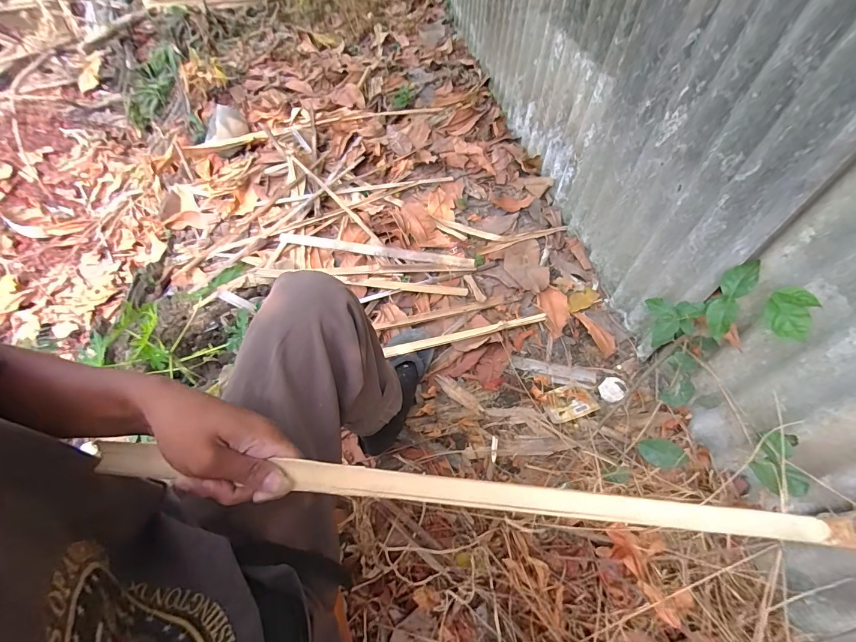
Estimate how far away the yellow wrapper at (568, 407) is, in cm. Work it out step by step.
Opposite edges: (545, 412), (591, 394)
Real span ≈ 10.6 cm
Span in pixels = √((591 - 545)² + (412 - 394)²) = 49 px
Focal length ≈ 370 px
Distance from the camera = focal length · real span / span in pixels = 370 · 10.6 / 49 = 80.0 cm
